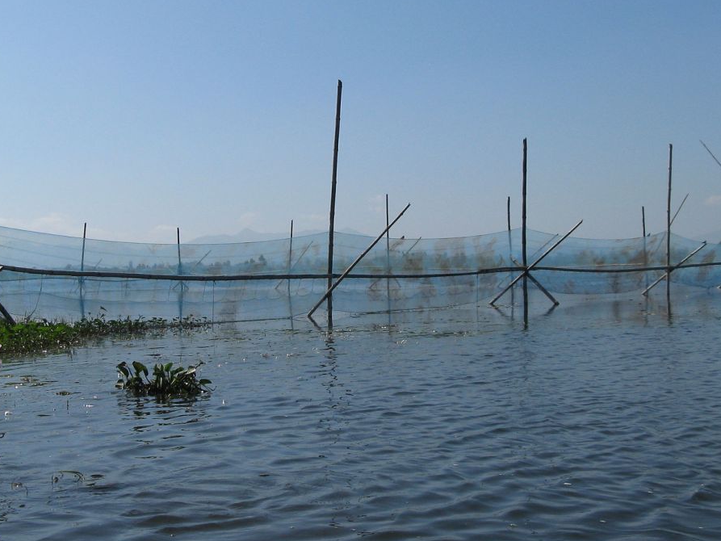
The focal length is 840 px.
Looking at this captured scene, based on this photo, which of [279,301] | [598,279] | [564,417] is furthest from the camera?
[598,279]

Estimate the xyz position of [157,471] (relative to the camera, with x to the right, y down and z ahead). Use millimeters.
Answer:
(-1238, 1229, 5072)

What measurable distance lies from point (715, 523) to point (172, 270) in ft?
49.3

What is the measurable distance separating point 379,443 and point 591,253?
19.2 m

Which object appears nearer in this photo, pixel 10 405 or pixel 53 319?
pixel 10 405

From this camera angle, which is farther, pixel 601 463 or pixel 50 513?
pixel 601 463

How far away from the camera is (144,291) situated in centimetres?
1706

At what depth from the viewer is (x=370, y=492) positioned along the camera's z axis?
4.67m

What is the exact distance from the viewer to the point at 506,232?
2168 centimetres

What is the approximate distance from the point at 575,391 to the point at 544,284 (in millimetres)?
14707

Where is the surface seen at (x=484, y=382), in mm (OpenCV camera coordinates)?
(1263, 1147, 8677)

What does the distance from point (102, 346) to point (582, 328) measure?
8.33 metres

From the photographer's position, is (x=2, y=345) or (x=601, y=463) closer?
(x=601, y=463)

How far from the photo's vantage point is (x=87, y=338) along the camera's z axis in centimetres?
1361

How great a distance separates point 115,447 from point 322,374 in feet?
12.8

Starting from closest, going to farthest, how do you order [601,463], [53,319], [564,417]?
[601,463] → [564,417] → [53,319]

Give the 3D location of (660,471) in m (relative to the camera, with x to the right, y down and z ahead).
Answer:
(1.77, 1.19, 5.06)

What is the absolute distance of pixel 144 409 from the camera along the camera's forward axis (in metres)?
7.17

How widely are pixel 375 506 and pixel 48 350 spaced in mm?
8745

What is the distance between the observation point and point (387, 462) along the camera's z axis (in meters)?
5.34

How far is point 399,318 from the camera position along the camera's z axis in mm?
17782

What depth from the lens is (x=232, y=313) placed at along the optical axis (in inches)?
690

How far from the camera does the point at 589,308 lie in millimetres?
20655
